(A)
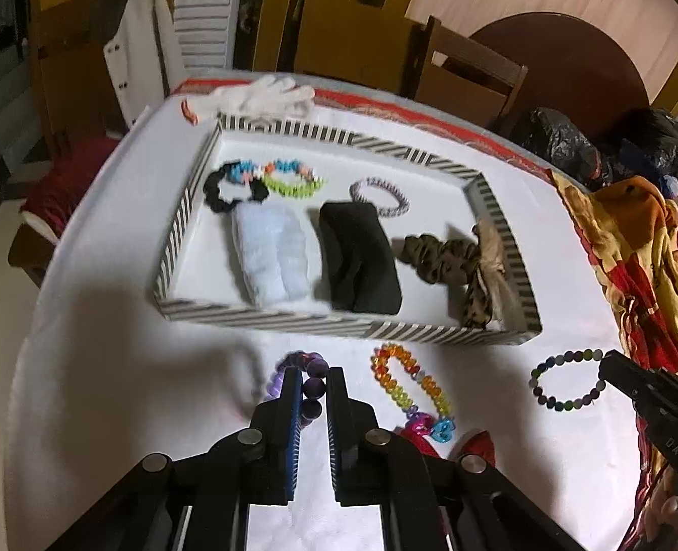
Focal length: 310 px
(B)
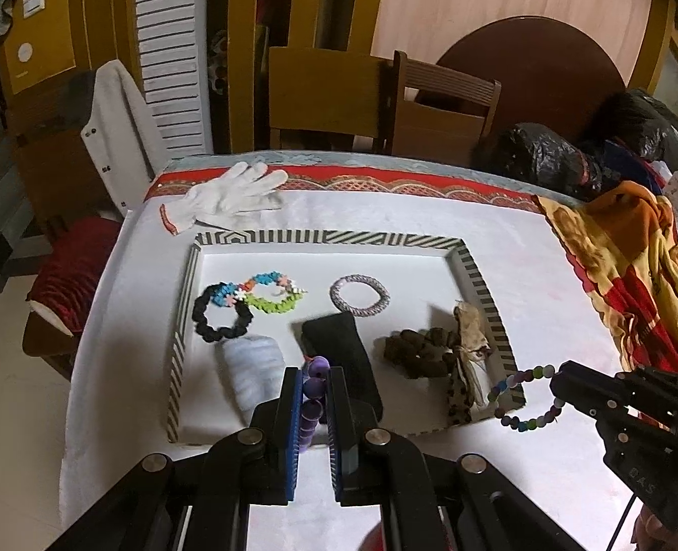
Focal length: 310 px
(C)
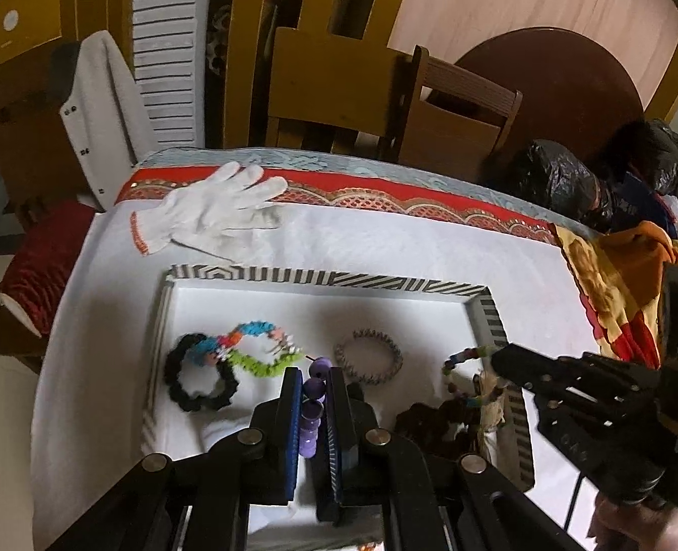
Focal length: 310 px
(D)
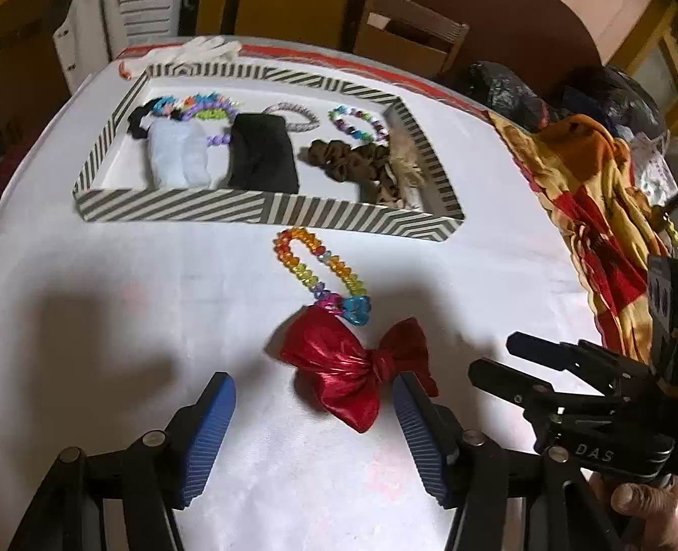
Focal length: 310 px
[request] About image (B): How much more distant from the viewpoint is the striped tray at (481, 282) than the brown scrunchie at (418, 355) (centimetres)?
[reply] 5.6 cm
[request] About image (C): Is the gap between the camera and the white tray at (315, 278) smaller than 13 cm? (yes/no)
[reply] no
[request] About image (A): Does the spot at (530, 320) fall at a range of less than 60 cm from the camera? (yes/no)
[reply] yes
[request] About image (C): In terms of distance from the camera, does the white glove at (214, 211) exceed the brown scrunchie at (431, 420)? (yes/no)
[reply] yes
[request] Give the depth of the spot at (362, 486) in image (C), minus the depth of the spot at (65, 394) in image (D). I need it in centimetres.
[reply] -6.6 cm
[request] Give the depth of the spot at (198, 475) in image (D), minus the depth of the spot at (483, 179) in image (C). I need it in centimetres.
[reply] -87.6 cm
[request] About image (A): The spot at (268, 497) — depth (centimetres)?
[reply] 5.5 cm
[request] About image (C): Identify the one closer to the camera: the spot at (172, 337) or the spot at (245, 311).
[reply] the spot at (172, 337)
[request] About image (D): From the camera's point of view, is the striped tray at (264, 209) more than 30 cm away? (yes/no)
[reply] no
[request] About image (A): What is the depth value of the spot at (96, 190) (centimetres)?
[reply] 25.3 cm
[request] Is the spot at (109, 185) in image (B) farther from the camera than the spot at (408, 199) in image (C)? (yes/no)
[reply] yes
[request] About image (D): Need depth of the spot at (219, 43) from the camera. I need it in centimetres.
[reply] 37.7 cm
